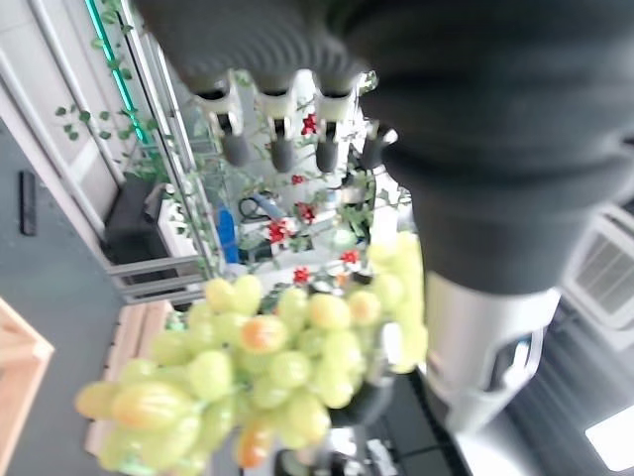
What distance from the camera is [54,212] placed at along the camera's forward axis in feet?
2.58

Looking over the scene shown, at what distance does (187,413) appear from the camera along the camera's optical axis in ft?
0.54

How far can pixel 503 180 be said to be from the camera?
0.06 metres

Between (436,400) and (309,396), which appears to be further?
(309,396)

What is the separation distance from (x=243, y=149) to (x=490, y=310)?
15.1cm

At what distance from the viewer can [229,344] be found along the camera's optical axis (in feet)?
0.60

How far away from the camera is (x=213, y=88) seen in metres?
0.12

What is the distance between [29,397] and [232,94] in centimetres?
52.9

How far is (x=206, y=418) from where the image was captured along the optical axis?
172 mm

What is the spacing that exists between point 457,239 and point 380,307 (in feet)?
0.51

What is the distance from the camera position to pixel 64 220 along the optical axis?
82.6 cm

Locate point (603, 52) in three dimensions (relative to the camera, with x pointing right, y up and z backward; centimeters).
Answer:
(4.3, 3.1, -4.7)

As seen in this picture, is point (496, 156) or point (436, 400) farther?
point (436, 400)

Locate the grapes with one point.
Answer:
(258, 373)

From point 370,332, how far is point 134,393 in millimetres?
147

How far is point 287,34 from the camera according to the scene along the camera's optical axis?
77 millimetres

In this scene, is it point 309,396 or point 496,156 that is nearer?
point 496,156

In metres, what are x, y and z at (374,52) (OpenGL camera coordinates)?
(0.010, 0.042, -0.064)
